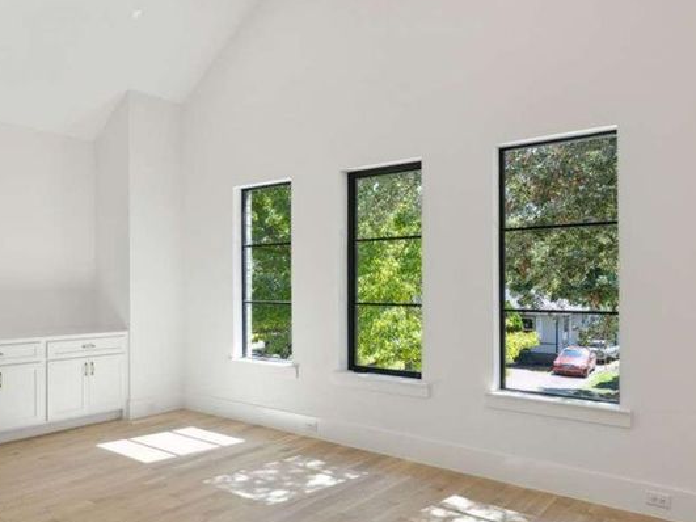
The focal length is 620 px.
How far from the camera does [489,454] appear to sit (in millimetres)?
4281

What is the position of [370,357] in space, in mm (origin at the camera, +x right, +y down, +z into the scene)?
(159, 776, 5042)

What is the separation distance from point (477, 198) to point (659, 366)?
1.47 m

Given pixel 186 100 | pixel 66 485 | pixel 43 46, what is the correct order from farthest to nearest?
pixel 186 100, pixel 43 46, pixel 66 485

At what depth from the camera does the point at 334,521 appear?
11.3 ft

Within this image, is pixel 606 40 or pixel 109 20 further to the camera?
pixel 109 20

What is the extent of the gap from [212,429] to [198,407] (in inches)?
28.8

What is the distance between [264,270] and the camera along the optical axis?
18.9 feet

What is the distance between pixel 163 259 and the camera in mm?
5979

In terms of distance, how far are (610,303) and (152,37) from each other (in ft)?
13.8

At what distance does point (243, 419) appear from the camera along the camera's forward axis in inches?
220

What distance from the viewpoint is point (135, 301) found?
568cm

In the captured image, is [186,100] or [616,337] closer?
[616,337]

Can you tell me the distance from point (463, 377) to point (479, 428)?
0.35 m

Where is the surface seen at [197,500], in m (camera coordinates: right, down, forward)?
(-0.92, 1.46, 3.65)

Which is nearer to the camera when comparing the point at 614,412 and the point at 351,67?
the point at 614,412

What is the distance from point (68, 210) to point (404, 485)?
13.4 ft

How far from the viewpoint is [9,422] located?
4653 mm

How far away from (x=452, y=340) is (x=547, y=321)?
62 centimetres

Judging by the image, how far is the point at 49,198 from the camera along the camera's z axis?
5.67 m

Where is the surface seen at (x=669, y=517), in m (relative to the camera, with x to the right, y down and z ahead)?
(1.74, 1.42, 3.68)

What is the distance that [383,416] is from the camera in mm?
4767

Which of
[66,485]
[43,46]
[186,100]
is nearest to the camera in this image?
[66,485]
